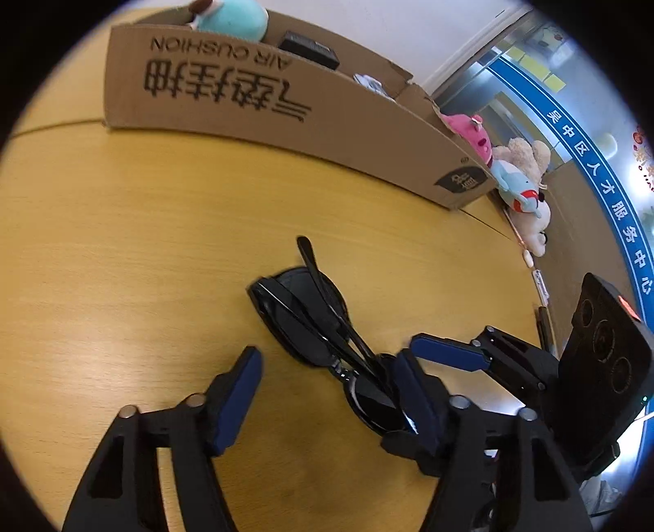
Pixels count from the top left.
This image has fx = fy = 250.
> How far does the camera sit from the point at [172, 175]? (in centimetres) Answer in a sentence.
The image puts the point at [172, 175] at a depth of 13.1 cm.
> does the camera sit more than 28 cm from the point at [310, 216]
No
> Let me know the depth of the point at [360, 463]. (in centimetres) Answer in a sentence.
The range from the camera to the point at [360, 463] is 12.5 cm.
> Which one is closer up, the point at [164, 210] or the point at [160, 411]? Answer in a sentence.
In the comparison between the point at [164, 210] and the point at [160, 411], the closer to the camera is the point at [160, 411].
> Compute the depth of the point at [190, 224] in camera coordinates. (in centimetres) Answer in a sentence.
Relative to the camera, the point at [190, 224] sits at a depth of 12.8 cm.
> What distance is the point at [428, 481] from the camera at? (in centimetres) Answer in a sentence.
The point at [428, 481] is at a depth of 13.9 cm.
